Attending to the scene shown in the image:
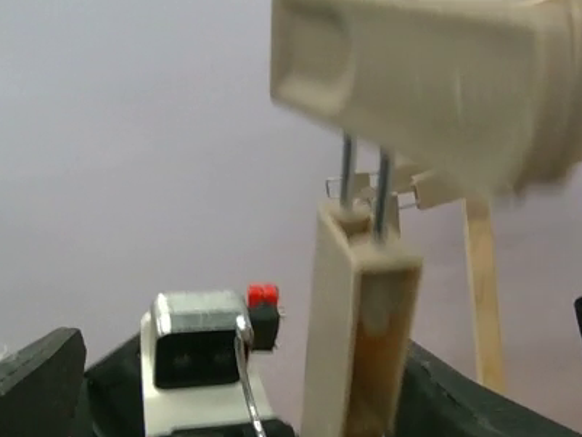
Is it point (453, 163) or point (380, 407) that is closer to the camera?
point (453, 163)

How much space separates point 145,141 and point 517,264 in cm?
47.9

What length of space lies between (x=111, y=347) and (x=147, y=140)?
25.1 cm

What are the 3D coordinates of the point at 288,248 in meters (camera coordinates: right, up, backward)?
(-0.005, -0.037, -0.745)

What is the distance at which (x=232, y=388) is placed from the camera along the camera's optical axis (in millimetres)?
278

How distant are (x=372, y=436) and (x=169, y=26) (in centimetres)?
64.8

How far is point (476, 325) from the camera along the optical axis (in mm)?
632

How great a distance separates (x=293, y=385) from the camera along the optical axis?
774 millimetres

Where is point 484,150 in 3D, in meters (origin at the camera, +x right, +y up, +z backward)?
(0.021, 0.007, -0.070)

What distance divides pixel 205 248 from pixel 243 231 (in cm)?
4.9

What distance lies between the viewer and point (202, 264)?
2.405 feet

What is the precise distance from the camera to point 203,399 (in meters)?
0.27

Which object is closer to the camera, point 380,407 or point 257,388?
point 380,407

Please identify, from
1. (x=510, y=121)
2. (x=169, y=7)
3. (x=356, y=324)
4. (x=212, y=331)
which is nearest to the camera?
(x=510, y=121)

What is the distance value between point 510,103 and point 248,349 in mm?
218

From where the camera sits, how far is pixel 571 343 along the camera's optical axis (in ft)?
2.71

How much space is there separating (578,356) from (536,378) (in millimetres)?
62

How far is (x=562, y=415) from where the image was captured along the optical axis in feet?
2.76

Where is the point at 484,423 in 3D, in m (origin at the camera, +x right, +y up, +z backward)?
(0.027, -0.029, -0.089)

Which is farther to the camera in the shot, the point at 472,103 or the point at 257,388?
the point at 257,388

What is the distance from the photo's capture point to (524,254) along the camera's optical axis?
79.7cm

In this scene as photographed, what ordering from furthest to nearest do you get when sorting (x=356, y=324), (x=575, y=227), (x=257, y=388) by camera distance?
(x=575, y=227)
(x=257, y=388)
(x=356, y=324)

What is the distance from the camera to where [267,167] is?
0.73m
